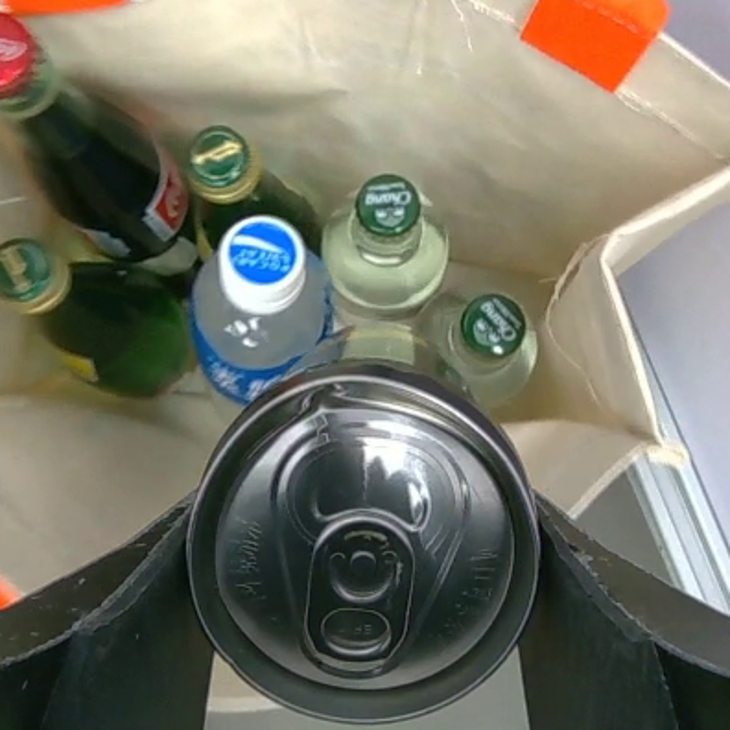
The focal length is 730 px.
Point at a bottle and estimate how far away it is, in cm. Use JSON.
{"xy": [117, 327], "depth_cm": 34.4}
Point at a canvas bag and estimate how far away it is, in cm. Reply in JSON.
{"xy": [358, 65], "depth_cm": 29.0}
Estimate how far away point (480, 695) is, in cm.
44.9
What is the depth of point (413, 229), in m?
0.306
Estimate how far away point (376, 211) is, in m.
0.299
